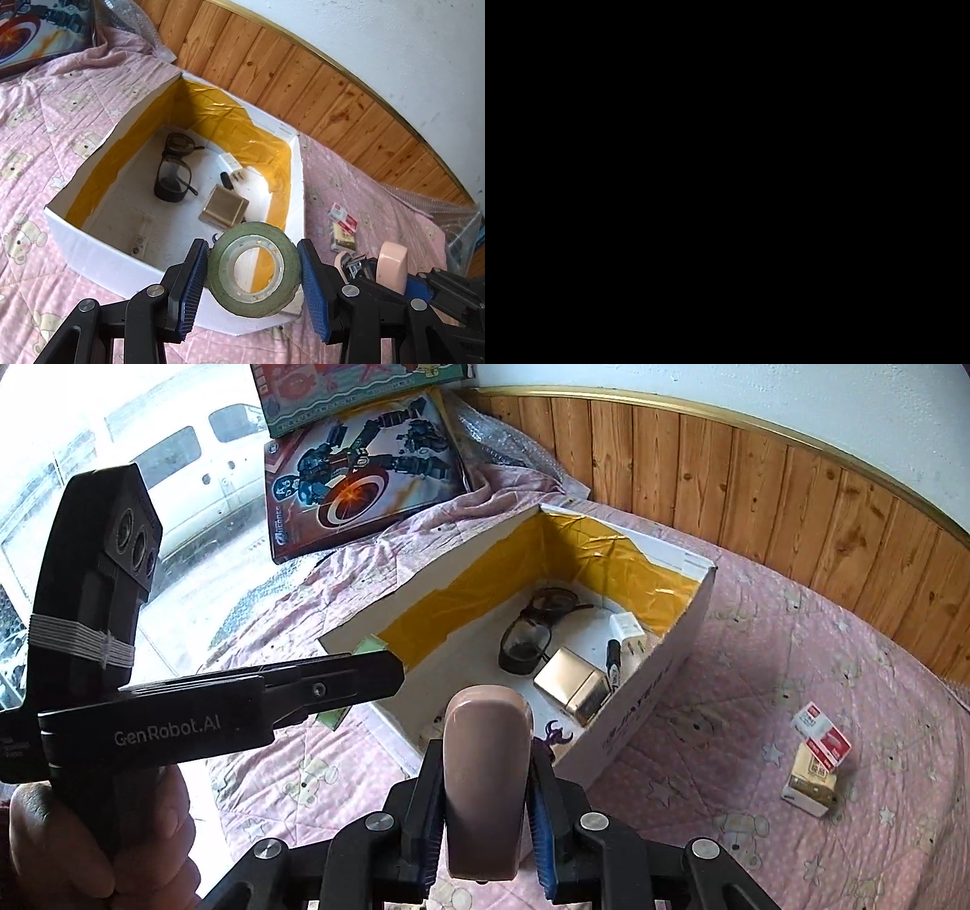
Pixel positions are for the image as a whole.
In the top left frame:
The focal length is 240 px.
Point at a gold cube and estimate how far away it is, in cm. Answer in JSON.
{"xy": [225, 207], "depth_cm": 31.0}
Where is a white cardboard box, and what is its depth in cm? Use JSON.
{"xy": [99, 252], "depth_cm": 14.5}
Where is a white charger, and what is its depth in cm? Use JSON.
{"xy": [229, 164], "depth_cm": 41.1}
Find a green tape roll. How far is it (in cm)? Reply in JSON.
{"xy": [254, 269], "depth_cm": 31.8}
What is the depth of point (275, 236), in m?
0.113
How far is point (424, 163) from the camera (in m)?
0.670
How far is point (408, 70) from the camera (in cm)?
50.7
